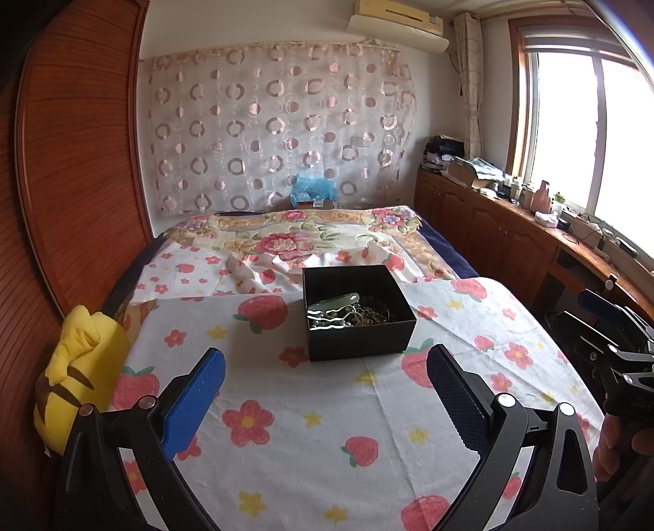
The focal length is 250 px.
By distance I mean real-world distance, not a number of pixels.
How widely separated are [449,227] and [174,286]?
1894mm

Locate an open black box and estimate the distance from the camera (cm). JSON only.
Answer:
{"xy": [360, 339], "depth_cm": 28.2}

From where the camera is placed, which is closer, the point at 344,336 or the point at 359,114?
the point at 344,336

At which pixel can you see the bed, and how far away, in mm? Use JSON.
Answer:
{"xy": [452, 257], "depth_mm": 1112}

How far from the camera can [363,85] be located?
161.2cm

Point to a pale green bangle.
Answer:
(335, 301)

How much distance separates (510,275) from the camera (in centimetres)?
124.8

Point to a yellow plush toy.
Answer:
[77, 367]

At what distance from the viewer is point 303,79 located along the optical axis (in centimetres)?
152.4

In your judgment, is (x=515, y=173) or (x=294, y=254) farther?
(x=515, y=173)

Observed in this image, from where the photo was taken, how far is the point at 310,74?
150.5cm

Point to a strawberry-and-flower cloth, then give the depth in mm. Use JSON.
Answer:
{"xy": [310, 408], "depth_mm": 243}

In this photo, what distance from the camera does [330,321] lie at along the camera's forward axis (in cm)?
30.5

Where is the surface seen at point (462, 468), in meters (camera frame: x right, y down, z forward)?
(0.138, 0.194, 0.172)

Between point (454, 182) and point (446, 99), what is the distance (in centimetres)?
95.6

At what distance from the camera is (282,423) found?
0.23m

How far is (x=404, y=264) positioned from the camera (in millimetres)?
840

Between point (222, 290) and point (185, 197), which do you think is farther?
point (185, 197)

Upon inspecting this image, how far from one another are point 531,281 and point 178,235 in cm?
192.1

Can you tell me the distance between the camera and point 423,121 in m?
1.85

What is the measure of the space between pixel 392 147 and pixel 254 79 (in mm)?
1305

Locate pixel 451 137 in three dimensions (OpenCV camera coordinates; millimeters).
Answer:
(1155, -1302, 1856)
